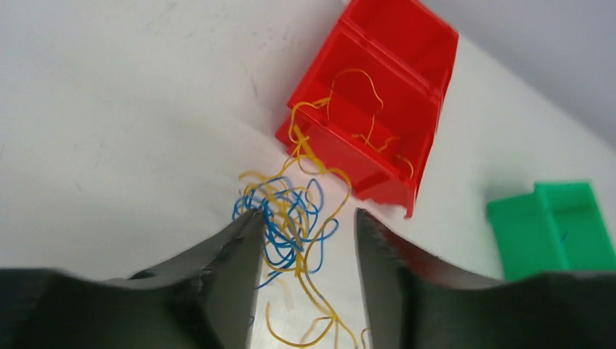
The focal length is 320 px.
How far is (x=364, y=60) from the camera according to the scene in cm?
33.4

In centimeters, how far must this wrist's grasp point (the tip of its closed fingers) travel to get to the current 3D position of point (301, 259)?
17.5

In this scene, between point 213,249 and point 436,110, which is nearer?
point 213,249

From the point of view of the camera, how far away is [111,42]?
0.303 meters

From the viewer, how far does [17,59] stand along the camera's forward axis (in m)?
0.268

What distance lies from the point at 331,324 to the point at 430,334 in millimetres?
280

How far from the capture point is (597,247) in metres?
0.410

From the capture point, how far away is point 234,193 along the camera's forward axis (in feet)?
1.006

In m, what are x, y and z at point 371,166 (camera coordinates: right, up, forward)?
(0.056, 0.014, 0.299)

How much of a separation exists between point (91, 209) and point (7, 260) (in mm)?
60

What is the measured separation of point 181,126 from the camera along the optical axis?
0.306 m

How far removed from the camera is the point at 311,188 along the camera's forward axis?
1.119ft

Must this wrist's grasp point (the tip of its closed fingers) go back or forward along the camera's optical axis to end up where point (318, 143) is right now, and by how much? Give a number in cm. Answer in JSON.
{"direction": "forward", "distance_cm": 15.6}

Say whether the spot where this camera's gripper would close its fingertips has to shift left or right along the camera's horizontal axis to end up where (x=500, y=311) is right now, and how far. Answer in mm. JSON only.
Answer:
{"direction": "right", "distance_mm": 21}

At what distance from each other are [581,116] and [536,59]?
0.584 feet

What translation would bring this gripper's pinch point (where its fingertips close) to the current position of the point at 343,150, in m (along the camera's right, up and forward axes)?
(0.031, 0.046, 0.145)

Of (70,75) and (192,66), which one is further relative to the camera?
(192,66)

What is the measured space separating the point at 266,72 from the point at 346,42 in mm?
99

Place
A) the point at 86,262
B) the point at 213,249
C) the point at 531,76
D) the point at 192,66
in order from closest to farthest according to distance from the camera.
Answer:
the point at 213,249 < the point at 86,262 < the point at 192,66 < the point at 531,76

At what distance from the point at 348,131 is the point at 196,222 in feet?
0.664

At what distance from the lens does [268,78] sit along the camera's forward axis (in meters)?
0.362

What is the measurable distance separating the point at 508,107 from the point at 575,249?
248 millimetres

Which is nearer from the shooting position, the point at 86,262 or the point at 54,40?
the point at 86,262

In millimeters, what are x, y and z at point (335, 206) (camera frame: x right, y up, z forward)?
(25, -28, 347)

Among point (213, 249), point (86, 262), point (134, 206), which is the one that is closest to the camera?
point (213, 249)

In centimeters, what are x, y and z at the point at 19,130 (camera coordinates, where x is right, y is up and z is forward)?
(-23.9, 4.1, 25.3)

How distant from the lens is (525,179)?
19.58 inches
